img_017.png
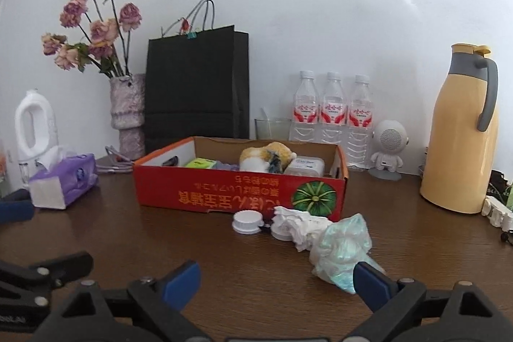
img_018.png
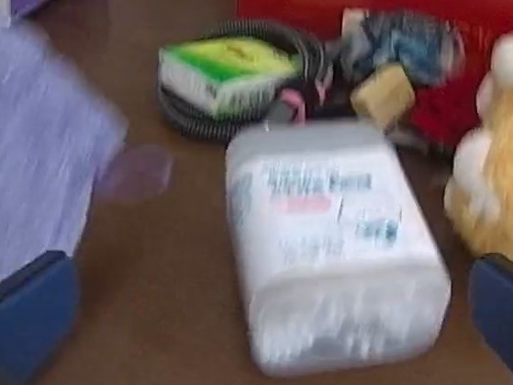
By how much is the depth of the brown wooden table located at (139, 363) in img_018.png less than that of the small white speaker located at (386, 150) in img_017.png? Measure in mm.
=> 345
